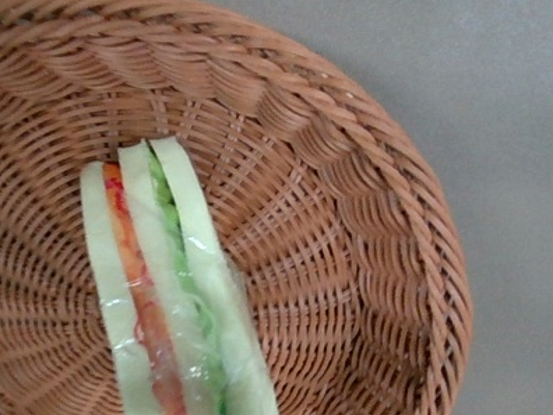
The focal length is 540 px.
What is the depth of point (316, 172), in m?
0.25
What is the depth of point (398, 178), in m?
0.19
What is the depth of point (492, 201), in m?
0.25
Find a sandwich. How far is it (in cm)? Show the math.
Location: (189, 362)
Edge pixels: (112, 354), (251, 325)
Apparent size = √((251 - 112)² + (354 - 325)²) = 142 px
Physical size ≈ 5.0 cm
Depth = focal length × physical size / apparent size = 540 × 5.0 / 142 = 19.0 cm
